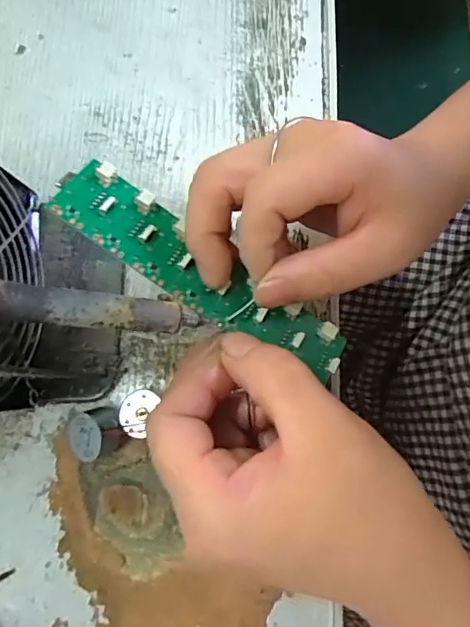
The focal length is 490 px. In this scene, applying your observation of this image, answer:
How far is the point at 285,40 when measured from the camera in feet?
0.936

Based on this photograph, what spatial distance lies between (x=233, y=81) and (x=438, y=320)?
23.9 centimetres

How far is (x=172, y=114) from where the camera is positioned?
0.944 feet

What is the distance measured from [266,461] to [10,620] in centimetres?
17.7

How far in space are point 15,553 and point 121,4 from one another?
0.322 meters

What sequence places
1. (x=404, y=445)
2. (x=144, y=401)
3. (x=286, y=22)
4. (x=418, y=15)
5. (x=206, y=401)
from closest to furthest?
(x=206, y=401), (x=144, y=401), (x=286, y=22), (x=404, y=445), (x=418, y=15)

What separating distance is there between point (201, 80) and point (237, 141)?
1.82 inches

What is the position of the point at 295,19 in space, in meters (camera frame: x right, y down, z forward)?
(0.039, -0.187, 0.286)

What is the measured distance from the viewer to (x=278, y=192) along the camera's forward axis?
171 mm

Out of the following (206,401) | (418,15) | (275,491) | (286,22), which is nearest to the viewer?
(275,491)

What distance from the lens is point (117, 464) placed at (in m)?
0.267

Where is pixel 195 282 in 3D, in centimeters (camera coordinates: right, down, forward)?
(-1.6, -1.4, 20.5)

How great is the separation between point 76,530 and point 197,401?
13.0 cm

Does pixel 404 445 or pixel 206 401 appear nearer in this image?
pixel 206 401

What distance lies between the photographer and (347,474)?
0.163 m

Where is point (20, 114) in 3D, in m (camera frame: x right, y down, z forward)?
(-0.130, -0.123, 0.297)

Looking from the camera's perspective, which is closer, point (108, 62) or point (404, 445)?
point (108, 62)

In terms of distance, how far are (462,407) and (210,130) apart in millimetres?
240

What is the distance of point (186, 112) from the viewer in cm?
28.7

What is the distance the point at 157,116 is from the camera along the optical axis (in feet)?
0.949

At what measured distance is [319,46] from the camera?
281mm

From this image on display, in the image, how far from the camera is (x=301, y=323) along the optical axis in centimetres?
21.5

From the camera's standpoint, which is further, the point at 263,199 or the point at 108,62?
the point at 108,62
